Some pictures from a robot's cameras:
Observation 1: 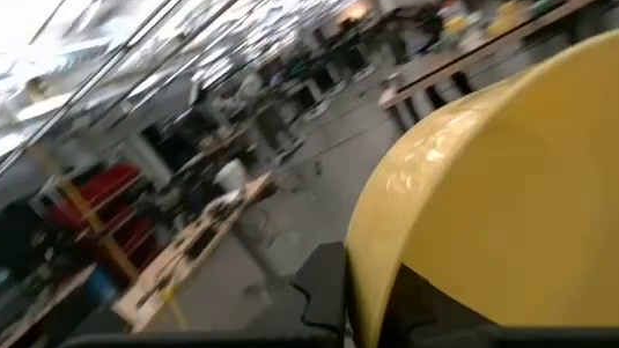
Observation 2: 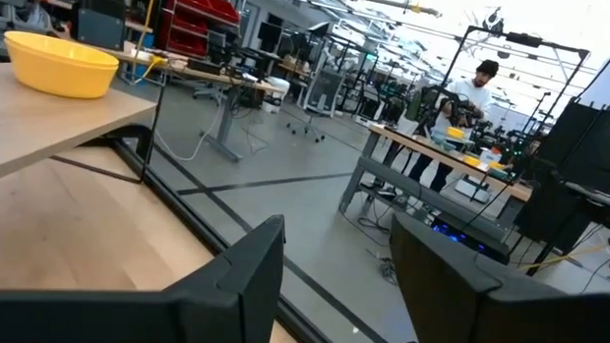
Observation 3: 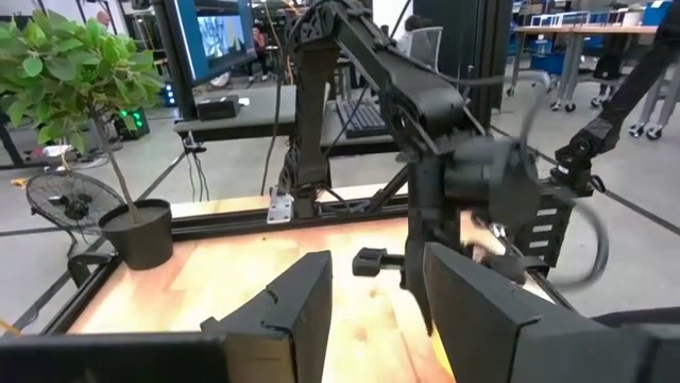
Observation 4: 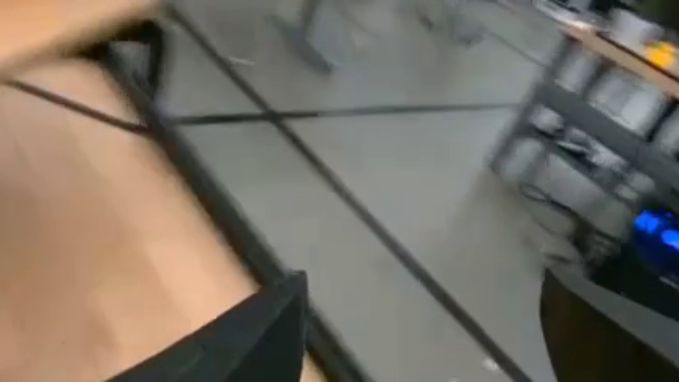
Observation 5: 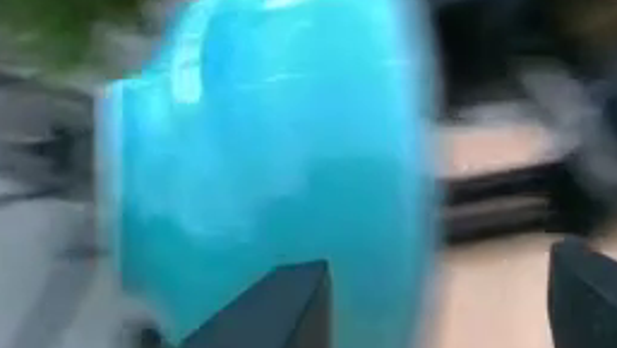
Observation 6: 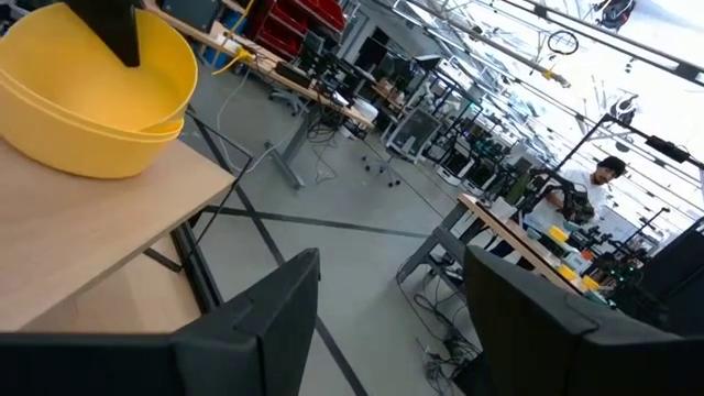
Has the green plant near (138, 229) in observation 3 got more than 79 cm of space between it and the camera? nope
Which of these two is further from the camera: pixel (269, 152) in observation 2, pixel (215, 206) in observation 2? pixel (269, 152) in observation 2
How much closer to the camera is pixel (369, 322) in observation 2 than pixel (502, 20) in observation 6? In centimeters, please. 280.8 cm
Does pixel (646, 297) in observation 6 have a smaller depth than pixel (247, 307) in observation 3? nope
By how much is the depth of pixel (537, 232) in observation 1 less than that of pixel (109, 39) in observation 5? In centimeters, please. 35.8 cm
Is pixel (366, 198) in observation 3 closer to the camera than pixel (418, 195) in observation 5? nope
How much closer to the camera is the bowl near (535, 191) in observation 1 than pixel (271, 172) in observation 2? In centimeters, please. 301.9 cm
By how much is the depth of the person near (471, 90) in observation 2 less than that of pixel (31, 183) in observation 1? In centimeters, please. 167.3 cm
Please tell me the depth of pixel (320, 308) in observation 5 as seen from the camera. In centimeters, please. 9.3 cm
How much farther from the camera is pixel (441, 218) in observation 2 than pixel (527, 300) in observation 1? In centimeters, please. 204.0 cm
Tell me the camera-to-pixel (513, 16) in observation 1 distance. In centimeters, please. 213.8 cm
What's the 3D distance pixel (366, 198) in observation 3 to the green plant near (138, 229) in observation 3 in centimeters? 45.4 cm
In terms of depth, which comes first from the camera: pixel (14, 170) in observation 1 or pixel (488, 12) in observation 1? pixel (488, 12) in observation 1
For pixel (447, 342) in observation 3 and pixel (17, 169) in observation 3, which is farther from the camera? pixel (17, 169) in observation 3
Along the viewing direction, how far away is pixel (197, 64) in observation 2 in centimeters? 248.0 cm
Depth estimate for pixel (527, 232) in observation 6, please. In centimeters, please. 240.3 cm
